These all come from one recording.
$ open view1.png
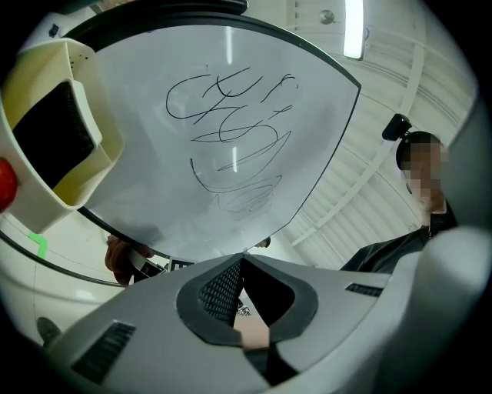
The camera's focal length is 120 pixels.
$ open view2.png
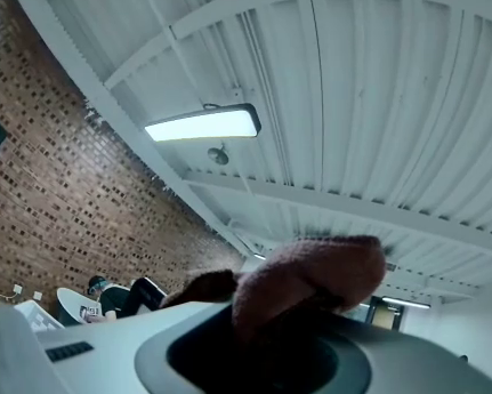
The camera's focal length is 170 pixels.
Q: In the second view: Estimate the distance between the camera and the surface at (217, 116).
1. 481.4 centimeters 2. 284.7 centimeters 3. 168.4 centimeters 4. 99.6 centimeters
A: 4
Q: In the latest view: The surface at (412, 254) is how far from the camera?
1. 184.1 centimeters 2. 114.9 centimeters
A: 1
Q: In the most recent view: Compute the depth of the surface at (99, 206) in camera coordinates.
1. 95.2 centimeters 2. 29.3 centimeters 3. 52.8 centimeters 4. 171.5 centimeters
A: 4
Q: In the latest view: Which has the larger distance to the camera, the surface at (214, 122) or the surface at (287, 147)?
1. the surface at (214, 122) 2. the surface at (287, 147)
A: 2
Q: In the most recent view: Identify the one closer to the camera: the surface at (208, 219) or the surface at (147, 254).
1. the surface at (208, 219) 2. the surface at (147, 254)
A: 2
